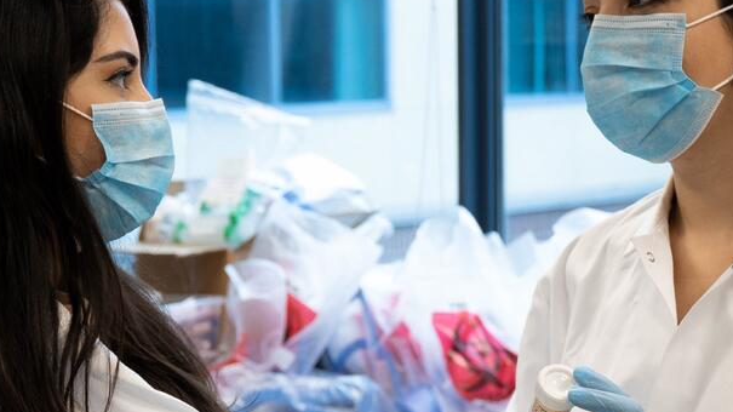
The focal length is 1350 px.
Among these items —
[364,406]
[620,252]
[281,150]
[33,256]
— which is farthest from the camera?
[281,150]

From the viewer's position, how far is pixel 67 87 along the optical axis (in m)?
1.47

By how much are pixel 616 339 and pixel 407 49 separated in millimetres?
2509

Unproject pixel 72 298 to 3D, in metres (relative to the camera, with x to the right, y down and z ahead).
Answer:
(-0.31, 0.10, 1.43)

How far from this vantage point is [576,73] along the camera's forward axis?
3.85 meters

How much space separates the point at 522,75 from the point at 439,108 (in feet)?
0.87

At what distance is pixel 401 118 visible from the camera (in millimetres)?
4011

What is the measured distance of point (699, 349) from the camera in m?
1.46

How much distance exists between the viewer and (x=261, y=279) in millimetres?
3263

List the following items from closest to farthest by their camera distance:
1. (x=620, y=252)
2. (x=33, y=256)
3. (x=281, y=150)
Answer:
1. (x=33, y=256)
2. (x=620, y=252)
3. (x=281, y=150)

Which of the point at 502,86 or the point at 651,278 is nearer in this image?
the point at 651,278

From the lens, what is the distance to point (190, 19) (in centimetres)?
434

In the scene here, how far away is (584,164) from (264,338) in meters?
1.17

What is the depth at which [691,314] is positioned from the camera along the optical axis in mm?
1468

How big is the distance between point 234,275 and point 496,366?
0.68 metres

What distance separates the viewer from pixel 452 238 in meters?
3.41

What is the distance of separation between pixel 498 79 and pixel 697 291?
2377 millimetres

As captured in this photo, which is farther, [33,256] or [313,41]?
[313,41]

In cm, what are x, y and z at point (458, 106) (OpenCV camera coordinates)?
(27, -29, 392)

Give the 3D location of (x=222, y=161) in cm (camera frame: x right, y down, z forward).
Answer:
(-38, -12, 361)

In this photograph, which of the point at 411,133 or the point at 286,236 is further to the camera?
the point at 411,133

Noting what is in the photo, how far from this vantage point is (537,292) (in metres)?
1.70

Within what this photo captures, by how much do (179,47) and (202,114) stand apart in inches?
28.1
